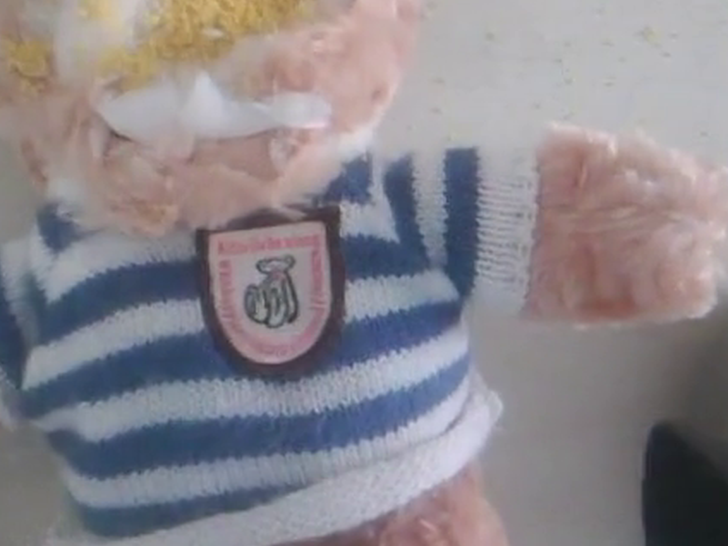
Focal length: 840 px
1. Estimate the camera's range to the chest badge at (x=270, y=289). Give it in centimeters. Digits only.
19.0
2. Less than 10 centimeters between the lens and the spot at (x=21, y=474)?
No.
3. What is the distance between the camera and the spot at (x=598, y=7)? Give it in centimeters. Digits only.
32.2
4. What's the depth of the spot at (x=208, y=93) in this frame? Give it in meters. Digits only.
0.188
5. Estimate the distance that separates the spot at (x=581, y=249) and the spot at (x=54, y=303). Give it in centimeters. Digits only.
12.3
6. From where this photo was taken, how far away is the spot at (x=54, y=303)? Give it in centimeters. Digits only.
19.4
